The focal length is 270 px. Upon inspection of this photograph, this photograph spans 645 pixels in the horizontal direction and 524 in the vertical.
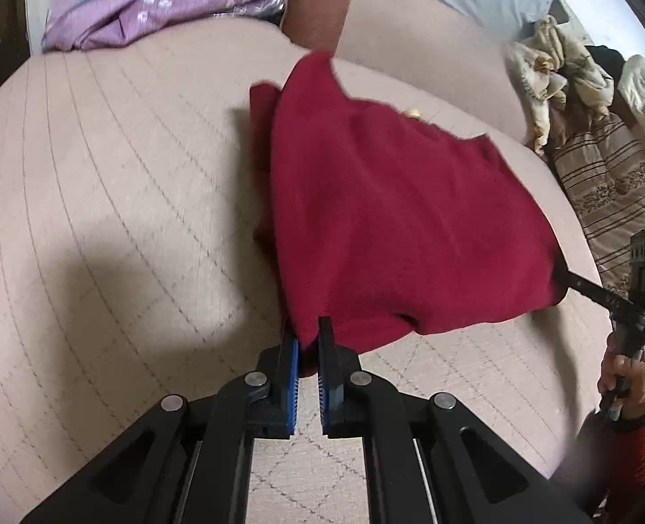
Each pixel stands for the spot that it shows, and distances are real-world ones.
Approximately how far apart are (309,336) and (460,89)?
608mm

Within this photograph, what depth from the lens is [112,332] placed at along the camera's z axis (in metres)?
0.108

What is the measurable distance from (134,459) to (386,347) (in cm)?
14.7

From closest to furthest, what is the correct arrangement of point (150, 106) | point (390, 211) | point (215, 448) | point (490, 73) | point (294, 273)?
point (215, 448), point (294, 273), point (390, 211), point (150, 106), point (490, 73)

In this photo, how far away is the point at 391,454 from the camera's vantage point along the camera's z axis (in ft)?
0.163

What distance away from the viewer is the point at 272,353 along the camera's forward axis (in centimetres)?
9.6

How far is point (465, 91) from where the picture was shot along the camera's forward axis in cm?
45.5

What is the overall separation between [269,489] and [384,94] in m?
0.441

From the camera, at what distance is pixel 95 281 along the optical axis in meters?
0.114

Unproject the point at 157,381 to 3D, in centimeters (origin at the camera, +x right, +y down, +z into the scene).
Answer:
(-8.0, 6.0, 10.8)

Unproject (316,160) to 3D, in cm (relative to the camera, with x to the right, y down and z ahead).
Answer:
(-0.3, -6.6, 17.1)

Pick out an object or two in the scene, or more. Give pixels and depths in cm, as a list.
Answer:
- quilted pink bed [98, 196]: 13.4 cm
- red garment [391, 213]: 16.0 cm

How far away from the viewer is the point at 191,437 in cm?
6.1

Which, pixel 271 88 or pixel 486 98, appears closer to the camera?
pixel 271 88

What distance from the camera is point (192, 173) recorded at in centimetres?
16.8

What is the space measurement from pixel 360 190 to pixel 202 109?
0.539ft

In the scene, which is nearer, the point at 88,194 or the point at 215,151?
the point at 88,194

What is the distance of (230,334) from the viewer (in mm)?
133
